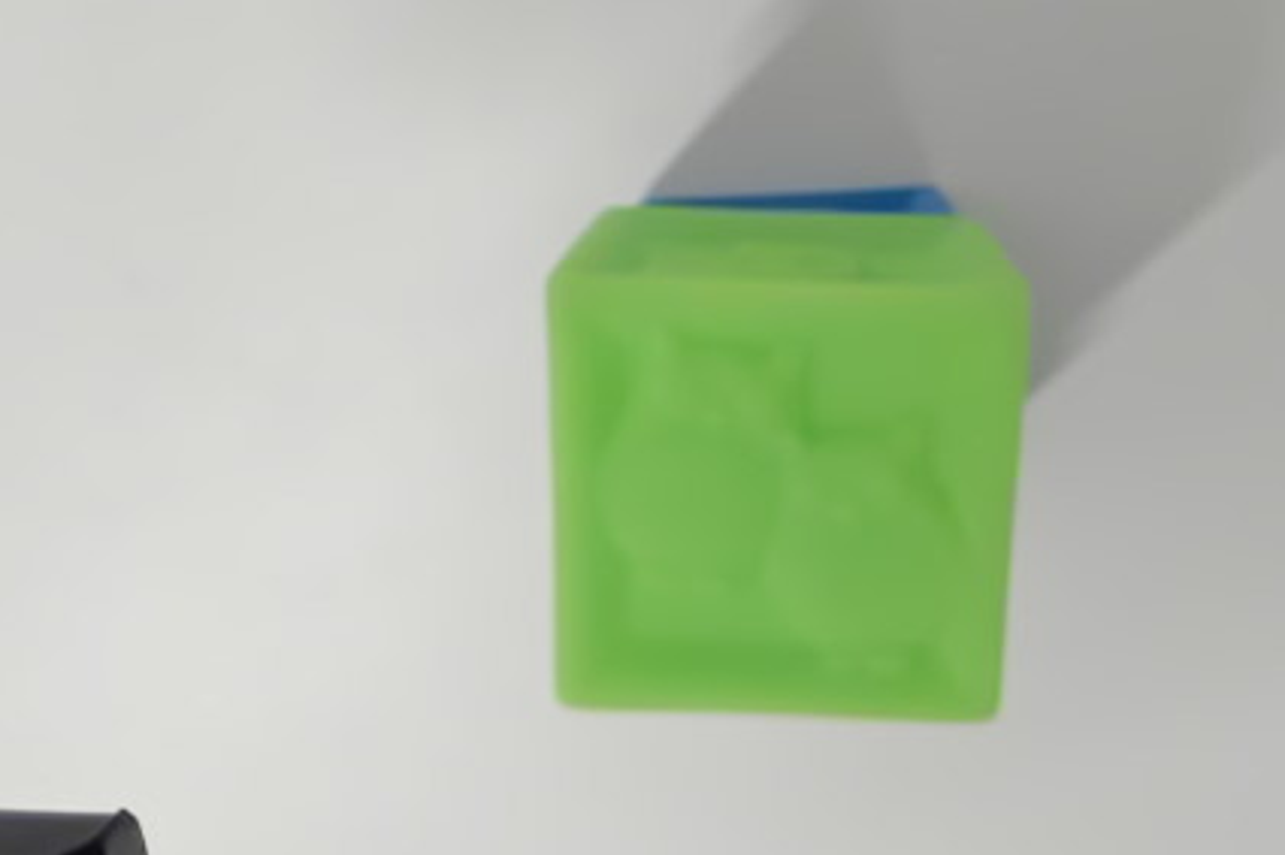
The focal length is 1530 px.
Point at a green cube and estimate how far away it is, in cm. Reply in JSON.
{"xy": [787, 391], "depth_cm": 17.6}
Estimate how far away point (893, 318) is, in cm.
17.3
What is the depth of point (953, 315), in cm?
17.3
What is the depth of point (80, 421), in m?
0.283
